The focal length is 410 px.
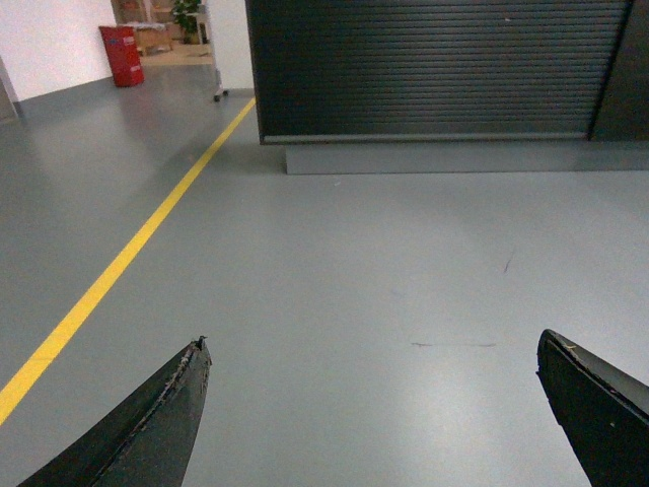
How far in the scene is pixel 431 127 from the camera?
5.232ft

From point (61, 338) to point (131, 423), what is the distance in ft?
3.43

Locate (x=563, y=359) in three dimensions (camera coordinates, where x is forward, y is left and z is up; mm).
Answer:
(88, -50, -24)

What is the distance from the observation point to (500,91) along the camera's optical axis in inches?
60.30

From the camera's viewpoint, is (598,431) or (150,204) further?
(150,204)

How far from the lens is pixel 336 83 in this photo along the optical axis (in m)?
1.52

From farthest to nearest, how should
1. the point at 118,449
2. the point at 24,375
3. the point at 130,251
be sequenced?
the point at 130,251 → the point at 24,375 → the point at 118,449

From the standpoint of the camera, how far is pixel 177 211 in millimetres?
1468

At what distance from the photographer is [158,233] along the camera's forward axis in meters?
1.32

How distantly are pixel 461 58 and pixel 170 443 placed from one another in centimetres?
165.8

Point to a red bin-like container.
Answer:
(123,57)

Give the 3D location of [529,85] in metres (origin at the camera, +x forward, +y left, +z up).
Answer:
(1.523, -0.736, 0.624)

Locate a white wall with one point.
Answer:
(56, 42)

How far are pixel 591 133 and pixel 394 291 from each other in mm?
1176

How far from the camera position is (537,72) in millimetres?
1502

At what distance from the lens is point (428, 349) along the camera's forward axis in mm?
877

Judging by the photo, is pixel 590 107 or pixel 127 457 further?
pixel 590 107

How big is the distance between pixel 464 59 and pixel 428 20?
191mm

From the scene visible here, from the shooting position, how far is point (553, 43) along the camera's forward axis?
57.25 inches
